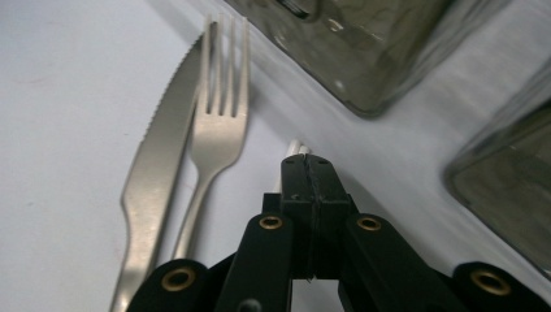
> Compute the depth of the fork located at <217, 122> in camera coordinates.
A. 5.0 inches B. 7.9 inches C. 3.1 inches D. 2.0 inches
A.
> Give me the range from the camera to the surface at <261, 134>.
A. 4.9 inches B. 8.7 inches
A.
> Camera-wise, the surface at <411, 60> or the surface at <91, 177>, which is closer?
A. the surface at <411, 60> B. the surface at <91, 177>
A.
> Depth reading at the surface at <354, 178>?
A. 4.5 inches B. 2.2 inches C. 1.1 inches
A.
